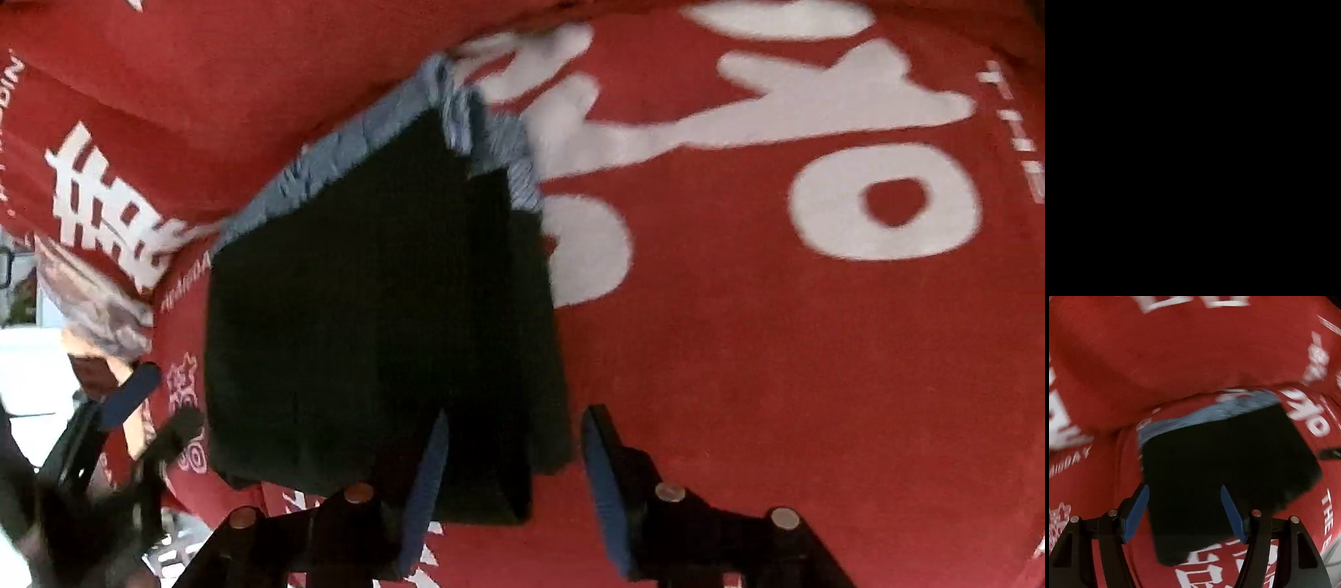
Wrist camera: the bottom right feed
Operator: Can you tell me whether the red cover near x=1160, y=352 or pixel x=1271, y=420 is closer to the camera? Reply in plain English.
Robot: The red cover near x=1160, y=352 is closer.
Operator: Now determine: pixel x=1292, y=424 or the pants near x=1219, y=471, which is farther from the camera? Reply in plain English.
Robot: Pixel x=1292, y=424, I'd say.
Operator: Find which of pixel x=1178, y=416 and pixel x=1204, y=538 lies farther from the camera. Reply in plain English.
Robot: Pixel x=1178, y=416 is further away.
